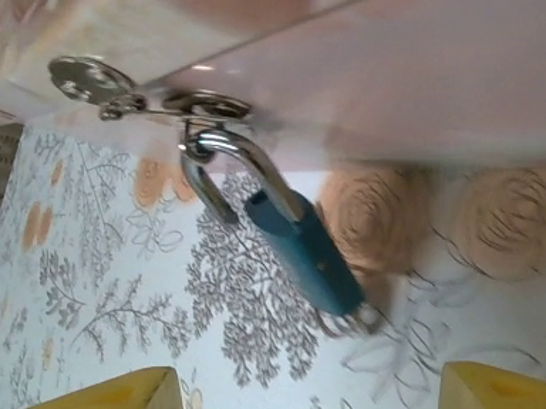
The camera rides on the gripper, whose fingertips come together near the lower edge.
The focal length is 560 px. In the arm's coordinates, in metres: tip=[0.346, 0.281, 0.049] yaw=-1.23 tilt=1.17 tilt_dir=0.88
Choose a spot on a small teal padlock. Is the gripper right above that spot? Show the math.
Small teal padlock: pixel (286, 217)
Going straight down, the gripper lands at: (441, 399)
Error right in the image ~ -0.007 m
Error up in the image ~ 0.033 m
Image right, in the arm's axes = (cos(yaw), sin(yaw)) = (cos(-1.23), sin(-1.23)) = (0.334, -0.942)
Image up, in the arm's axes = (-sin(yaw), cos(yaw)) = (0.942, 0.334)
Move = error right * image right + error up * image up = -0.007 * (0.334, -0.942) + 0.033 * (0.942, 0.334) = (0.029, 0.018) m
New position = tip + move = (0.346, 0.281) + (0.029, 0.018) = (0.375, 0.299) m
Length of the move = sqrt(0.029**2 + 0.018**2) = 0.034 m
Lined up (within 0.02 m)? 0.034 >= 0.02, so no
